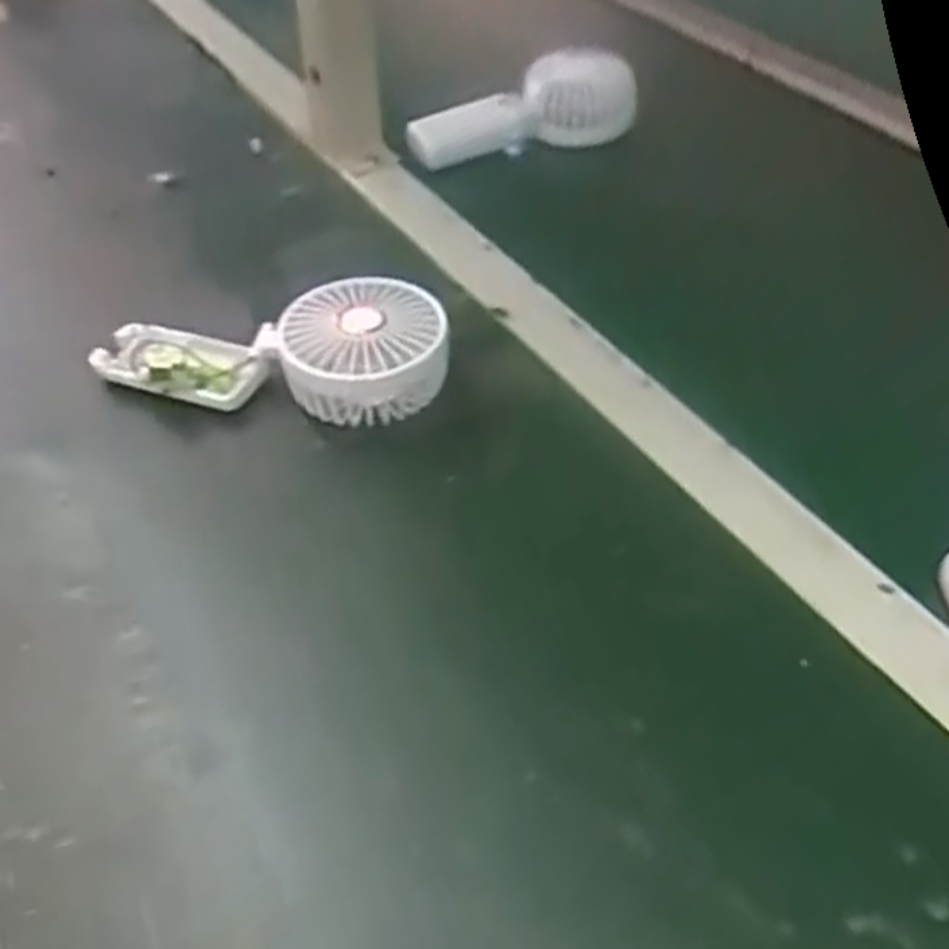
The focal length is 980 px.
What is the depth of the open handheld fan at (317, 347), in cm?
51.9
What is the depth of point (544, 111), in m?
0.716
